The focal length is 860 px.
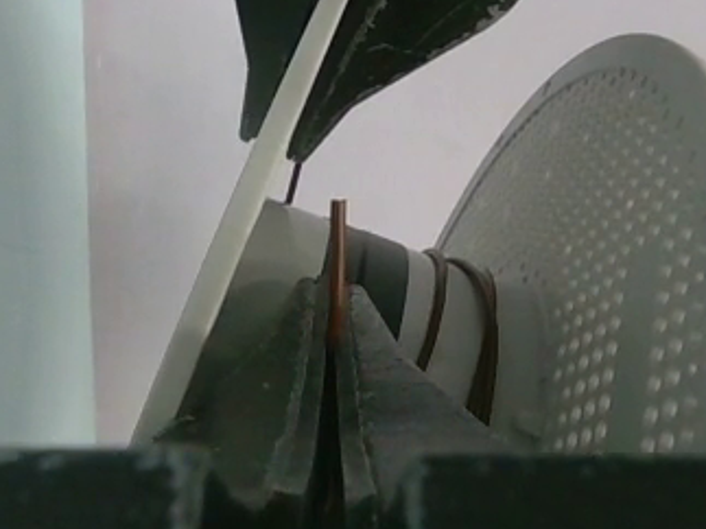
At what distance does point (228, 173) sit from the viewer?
0.415m

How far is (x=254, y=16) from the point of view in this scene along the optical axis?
15.9 centimetres

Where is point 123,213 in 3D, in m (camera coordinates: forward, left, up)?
(0.412, 0.112, 0.025)

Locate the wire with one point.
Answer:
(339,256)

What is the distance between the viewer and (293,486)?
0.213 feet

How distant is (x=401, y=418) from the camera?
86mm

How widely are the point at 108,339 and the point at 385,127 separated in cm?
16.9

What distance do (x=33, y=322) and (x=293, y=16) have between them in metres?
0.224

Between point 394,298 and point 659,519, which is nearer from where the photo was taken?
point 659,519

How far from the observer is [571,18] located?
427 millimetres

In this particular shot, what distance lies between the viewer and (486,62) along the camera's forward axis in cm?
42.4

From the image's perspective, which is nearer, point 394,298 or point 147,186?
point 394,298

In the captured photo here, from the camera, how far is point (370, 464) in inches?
2.82

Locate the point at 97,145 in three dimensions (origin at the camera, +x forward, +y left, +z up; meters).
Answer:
(0.413, 0.125, 0.059)

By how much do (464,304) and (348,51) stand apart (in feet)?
0.178

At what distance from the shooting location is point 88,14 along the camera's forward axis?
1.360ft

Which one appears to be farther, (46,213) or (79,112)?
(79,112)

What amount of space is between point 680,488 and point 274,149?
3.78 inches

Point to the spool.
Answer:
(630,256)
